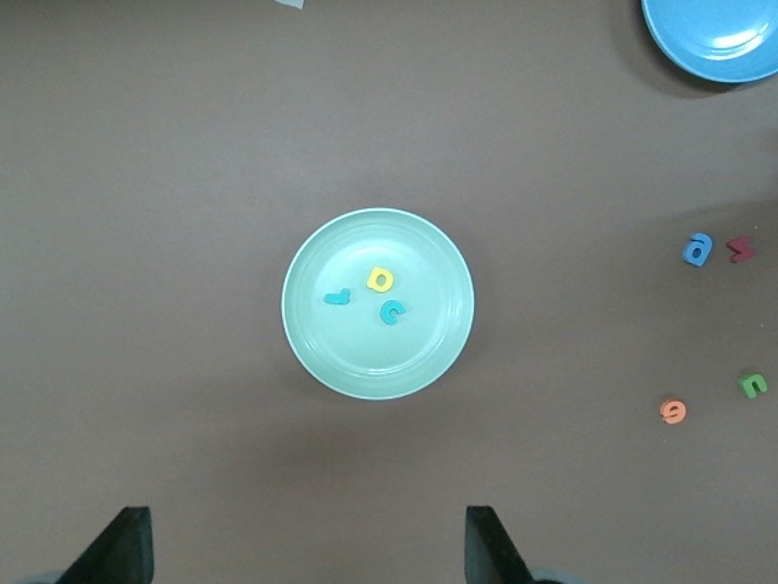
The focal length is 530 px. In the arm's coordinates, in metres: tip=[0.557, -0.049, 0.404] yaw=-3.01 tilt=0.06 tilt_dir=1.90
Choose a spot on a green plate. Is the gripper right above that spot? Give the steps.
Green plate: at (312, 346)
Spot straight below the gripper: (329, 319)
Offset right in the picture ≈ -0.019 m
Offset up in the picture ≈ -0.027 m
Picture right, in the arm's axes = (cos(yaw), sin(yaw)) = (cos(-3.01), sin(-3.01)) = (-0.991, -0.131)
Picture up, in the arm's axes = (-sin(yaw), cos(yaw)) = (0.131, -0.991)
Move = offset right × picture right + offset up × picture up = -0.019 × (-0.991, -0.131) + (-0.027) × (0.131, -0.991) = (0.015, 0.029) m
New position = tip + move = (0.557, -0.049) + (0.015, 0.029) = (0.572, -0.020) m
Length of the move = √(0.015² + 0.029²) = 0.033 m
Lined up (within 0.02 m)? 0.033 ≥ 0.02, so no
